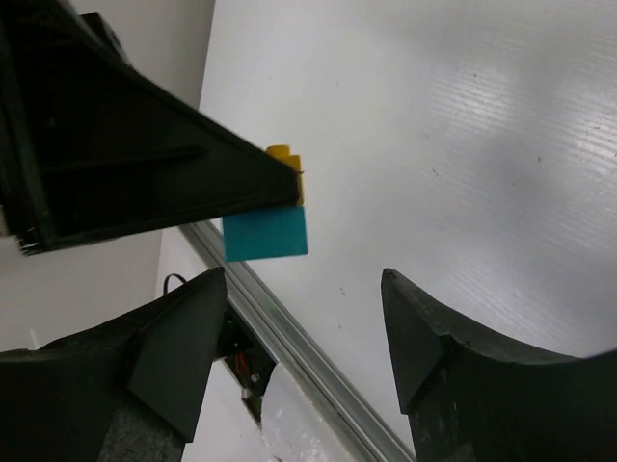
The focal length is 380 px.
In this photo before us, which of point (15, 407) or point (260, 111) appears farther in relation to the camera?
point (260, 111)

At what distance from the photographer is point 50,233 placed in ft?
0.371

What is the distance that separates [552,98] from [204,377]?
0.256m

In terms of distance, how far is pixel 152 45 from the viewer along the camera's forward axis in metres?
0.565

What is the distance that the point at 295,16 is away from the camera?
415 mm

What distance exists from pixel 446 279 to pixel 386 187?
0.319 feet

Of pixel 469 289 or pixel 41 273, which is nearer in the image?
pixel 469 289

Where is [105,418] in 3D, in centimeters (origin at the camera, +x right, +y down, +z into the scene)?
(-3.8, 3.4, 6.7)

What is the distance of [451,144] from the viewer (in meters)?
0.293

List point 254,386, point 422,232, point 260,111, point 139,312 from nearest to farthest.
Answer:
point 139,312 → point 422,232 → point 260,111 → point 254,386

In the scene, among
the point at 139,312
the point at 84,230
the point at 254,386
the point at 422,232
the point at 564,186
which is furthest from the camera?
the point at 254,386

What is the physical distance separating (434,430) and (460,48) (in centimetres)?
28.0

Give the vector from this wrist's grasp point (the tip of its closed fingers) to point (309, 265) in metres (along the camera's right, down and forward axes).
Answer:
(-0.002, 0.023, 0.287)

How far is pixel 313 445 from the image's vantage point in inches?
17.79

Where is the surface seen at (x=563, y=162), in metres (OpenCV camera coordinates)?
(0.156, -0.042, 0.238)

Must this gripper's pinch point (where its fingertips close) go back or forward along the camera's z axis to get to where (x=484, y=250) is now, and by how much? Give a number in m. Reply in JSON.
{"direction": "forward", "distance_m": 0.132}

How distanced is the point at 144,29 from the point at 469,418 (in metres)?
0.646

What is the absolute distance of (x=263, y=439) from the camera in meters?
0.550

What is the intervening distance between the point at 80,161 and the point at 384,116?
26.9 centimetres

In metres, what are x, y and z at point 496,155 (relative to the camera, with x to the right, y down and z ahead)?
(0.128, -0.052, 0.268)

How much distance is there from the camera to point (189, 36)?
0.586 meters

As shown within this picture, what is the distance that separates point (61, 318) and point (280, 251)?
0.759 metres

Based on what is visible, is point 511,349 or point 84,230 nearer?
point 511,349

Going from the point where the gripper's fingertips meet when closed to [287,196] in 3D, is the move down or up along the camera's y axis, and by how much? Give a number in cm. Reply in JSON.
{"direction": "up", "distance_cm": 3.1}

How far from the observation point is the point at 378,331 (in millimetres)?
367

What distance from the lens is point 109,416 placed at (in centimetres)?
6.9

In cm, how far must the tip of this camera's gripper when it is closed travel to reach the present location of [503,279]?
18.8
